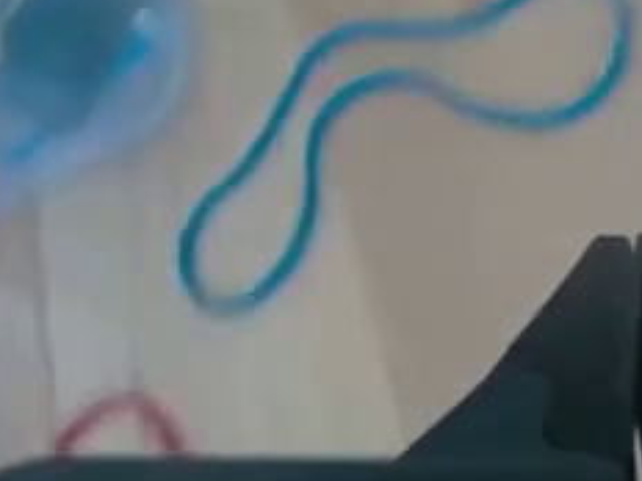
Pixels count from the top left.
how far between the surface at [424, 73] and the surface at [518, 211]
[A] 0.5 in [B] 1.0 in [C] 1.8 in
[C]
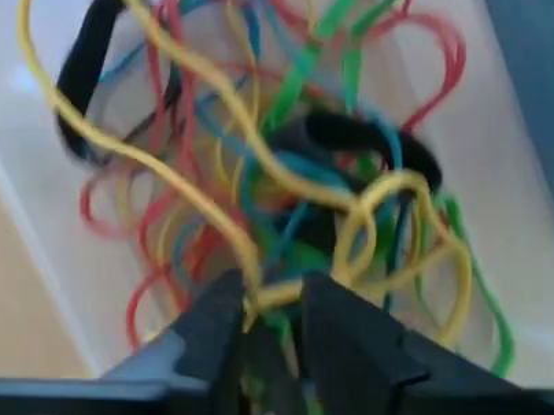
how far between the surface at [324, 141] and the surface at [431, 170]
[A] 1.4 in [B] 0.7 in [C] 3.0 in
[A]
